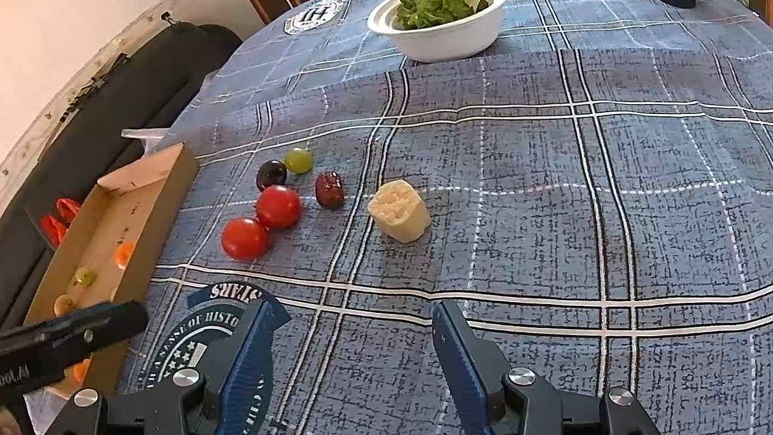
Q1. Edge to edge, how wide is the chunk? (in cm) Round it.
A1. 3

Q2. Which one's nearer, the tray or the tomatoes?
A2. tomatoes

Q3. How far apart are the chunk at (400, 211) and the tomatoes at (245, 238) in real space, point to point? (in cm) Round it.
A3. 11

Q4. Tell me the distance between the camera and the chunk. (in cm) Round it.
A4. 20

